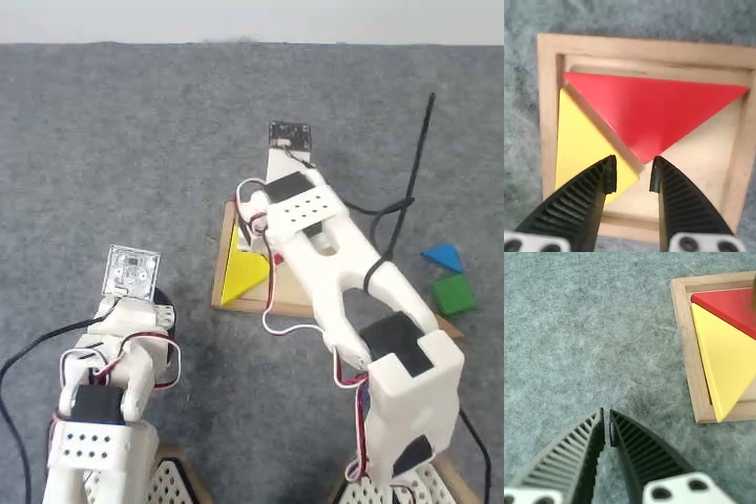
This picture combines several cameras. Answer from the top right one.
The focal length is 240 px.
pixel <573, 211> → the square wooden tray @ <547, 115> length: 77mm
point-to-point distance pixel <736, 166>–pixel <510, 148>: 148mm
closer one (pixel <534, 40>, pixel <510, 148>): pixel <534, 40>
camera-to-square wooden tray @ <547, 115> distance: 149mm
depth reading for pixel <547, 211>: 87mm
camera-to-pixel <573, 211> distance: 89mm
